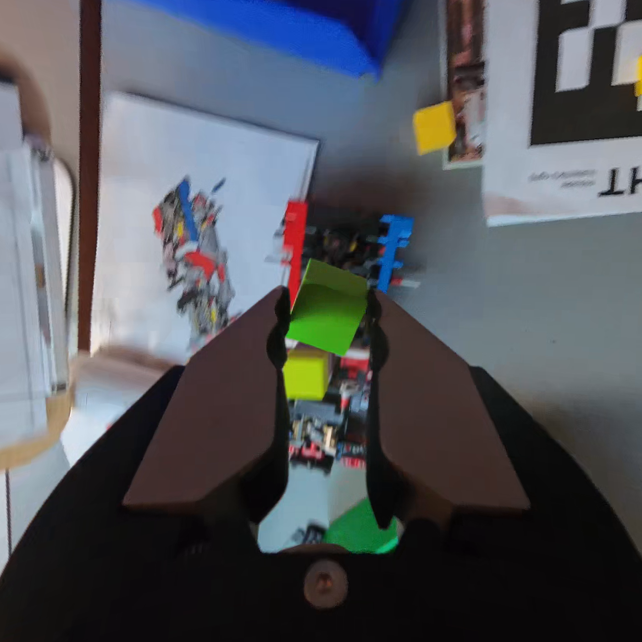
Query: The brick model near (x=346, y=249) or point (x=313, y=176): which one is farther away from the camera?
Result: point (x=313, y=176)
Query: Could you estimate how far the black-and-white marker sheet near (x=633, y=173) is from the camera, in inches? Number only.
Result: 10.9
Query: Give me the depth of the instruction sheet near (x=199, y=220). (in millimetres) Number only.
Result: 347
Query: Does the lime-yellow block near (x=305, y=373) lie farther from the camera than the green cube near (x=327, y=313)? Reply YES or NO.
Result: YES
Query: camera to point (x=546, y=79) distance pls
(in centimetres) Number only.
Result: 27.5
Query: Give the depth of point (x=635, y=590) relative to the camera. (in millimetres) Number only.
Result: 51
